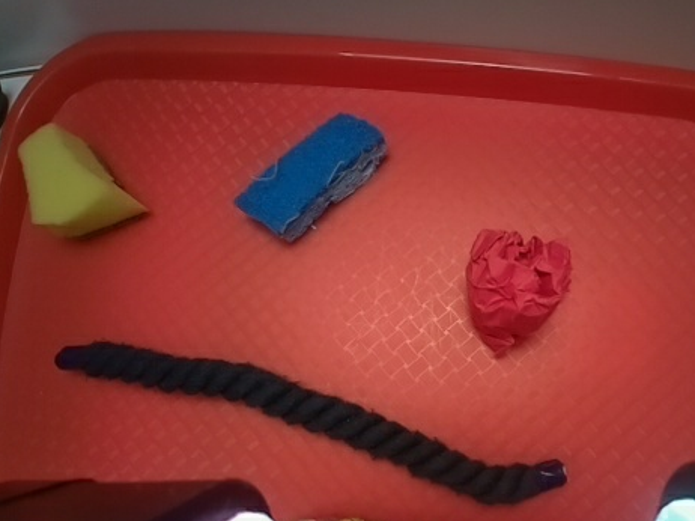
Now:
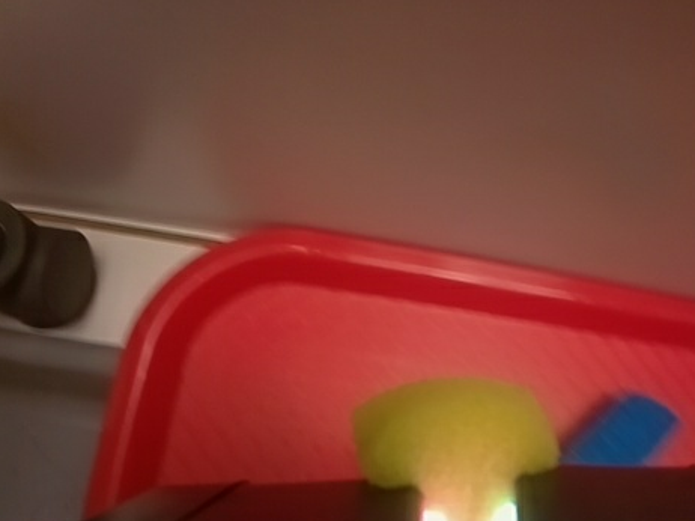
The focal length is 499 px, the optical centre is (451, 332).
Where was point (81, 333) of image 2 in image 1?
out of view
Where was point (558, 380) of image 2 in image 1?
[301, 127]
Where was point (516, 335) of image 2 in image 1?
[268, 95]
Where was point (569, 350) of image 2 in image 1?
[312, 103]
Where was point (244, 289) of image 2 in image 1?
[74, 89]
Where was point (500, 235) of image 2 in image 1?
[238, 12]
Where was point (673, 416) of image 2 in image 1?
[376, 134]
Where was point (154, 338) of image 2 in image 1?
[13, 125]
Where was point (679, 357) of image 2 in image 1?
[413, 102]
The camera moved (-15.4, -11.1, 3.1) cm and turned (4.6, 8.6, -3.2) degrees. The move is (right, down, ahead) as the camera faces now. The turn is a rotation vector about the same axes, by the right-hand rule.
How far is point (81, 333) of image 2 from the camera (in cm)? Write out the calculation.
In image 1: out of view, so can't triangulate
Depth ≈ 20.4 cm
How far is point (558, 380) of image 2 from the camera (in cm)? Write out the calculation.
In image 1: (301, 127)
Lens distortion: small
Corrected for the turn = (301, 127) rotated by (-4.6, -8.6, 3.2) degrees = (232, 152)
Shift in x = 232 - 558 = -326 px
Pixels from centre = 232 - 451 = -219 px
Depth = (focal length × move right - pixels from centre × move ahead) / shift = (499 × (-15.4) - (-219) × 3.1) / (-326) = (-7684.6 - (-678.9)) / (-326) = -7005.7 / (-326) = 21.5 cm
